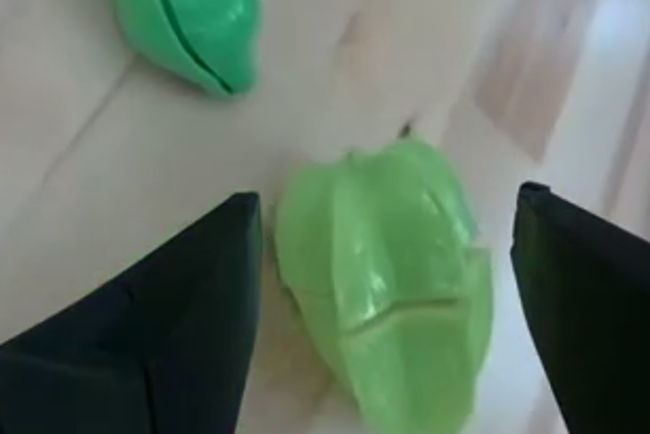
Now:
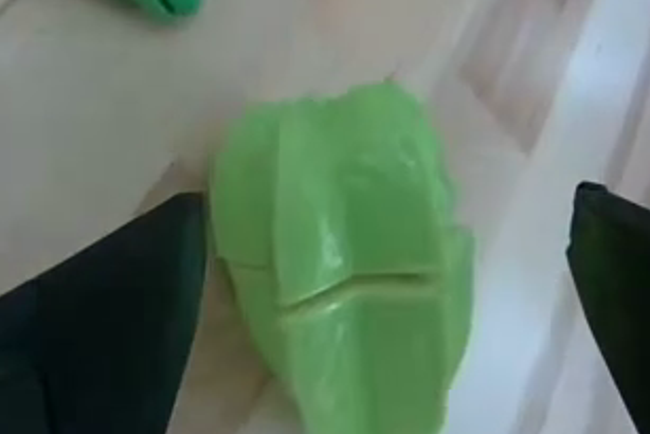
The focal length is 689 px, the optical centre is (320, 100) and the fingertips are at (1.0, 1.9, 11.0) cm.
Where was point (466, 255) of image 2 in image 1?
[484, 274]
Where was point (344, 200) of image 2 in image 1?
[384, 241]
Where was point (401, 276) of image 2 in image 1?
[432, 302]
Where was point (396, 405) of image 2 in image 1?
[434, 398]
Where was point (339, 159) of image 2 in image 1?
[379, 212]
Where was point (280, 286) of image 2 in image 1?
[340, 316]
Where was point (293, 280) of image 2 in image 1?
[349, 311]
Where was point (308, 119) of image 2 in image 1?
[353, 180]
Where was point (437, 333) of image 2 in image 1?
[463, 344]
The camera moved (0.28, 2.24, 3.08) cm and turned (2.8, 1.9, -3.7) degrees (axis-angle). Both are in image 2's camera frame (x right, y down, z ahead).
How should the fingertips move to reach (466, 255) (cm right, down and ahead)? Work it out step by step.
Match in image 1: (484, 274)
Lens distortion: small
With the camera's turn undone = (484, 274) rotated by (-2.8, -1.9, 3.7) degrees = (449, 319)
Disparity in y = 319 - 255 = 64 px
Pixels from centre = 319 - 100 = 219 px
Depth = (focal length * move down - pixels from centre * move ahead) / disparity = (689 * 2.24 - 219 * 3.08) / 64 = (1543.36 - 674.52) / 64 = 868.84 / 64 = 13.6 cm
Right of the camera = (x - centre x) * depth / focal length = (466 - 320) * 13.6 / 689 = 2.9 cm
Down from the camera = (y - centre y) * depth / focal length = (255 - 100) * 13.6 / 689 = 3.1 cm
Offset = (right, down, depth) - fingertips = (2.9, 3.1, 13.6) - (1.0, 1.9, 11.0) = (1.9, 1.2, 2.6) cm
Between the fingers? no
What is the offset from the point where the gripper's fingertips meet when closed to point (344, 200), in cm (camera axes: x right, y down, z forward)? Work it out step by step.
Match in image 1: (384, 241)
Lens distortion: small
With the camera's turn undone = (384, 241) rotated by (-2.8, -1.9, 3.7) degrees = (351, 279)
Disparity in y = 279 - 200 = 79 px
Pixels from centre = 279 - 100 = 179 px
Depth = (focal length * move down - pixels from centre * move ahead) / disparity = (689 * 2.24 - 179 * 3.08) / 79 = (1543.36 - 551.32) / 79 = 992.04 / 79 = 12.6 cm
Right of the camera = (x - centre x) * depth / focal length = (344 - 320) * 12.6 / 689 = 0.4 cm
Down from the camera = (y - centre y) * depth / focal length = (200 - 100) * 12.6 / 689 = 1.8 cm
Offset = (right, down, depth) - fingertips = (0.4, 1.8, 12.6) - (1.0, 1.9, 11.0) = (-0.6, -0.1, 1.6) cm
Between the fingers? maybe
